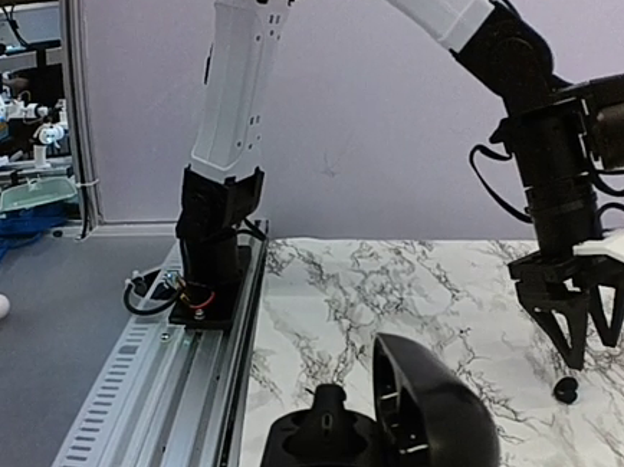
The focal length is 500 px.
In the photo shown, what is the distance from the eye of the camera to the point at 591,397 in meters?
0.39

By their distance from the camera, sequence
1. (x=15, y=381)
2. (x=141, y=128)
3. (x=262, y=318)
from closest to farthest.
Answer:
(x=15, y=381) < (x=262, y=318) < (x=141, y=128)

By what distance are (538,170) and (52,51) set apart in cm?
80.9

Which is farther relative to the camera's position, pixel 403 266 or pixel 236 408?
pixel 403 266

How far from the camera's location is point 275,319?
0.52 meters

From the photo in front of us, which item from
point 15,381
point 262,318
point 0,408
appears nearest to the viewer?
point 0,408

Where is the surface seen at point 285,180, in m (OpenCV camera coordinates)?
(-0.041, -0.082, 0.760)

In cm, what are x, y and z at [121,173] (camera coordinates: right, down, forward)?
(-30.6, -9.9, 75.6)

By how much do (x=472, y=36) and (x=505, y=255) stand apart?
42.2 centimetres

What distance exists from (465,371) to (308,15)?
52.3cm

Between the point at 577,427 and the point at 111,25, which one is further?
the point at 111,25

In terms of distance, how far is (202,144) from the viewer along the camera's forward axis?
0.49m

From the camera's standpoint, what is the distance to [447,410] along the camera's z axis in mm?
69

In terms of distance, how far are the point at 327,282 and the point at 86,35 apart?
52.4 cm

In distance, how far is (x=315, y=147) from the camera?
74.3 centimetres

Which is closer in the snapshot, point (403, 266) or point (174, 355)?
point (174, 355)

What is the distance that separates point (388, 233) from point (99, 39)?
55.2cm

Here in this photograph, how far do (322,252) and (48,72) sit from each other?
60.1cm

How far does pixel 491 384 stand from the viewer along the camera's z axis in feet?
1.36

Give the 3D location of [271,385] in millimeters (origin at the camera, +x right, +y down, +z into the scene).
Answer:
(-36, 132, 418)

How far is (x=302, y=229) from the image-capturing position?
789 millimetres

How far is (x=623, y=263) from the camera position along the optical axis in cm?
30.0

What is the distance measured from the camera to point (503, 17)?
0.32m
